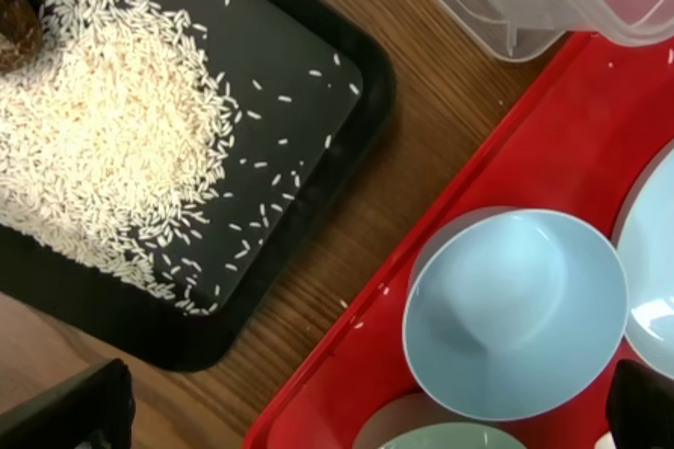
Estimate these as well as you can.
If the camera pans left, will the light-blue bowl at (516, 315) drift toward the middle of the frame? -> no
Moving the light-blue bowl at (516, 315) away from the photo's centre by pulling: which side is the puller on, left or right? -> right
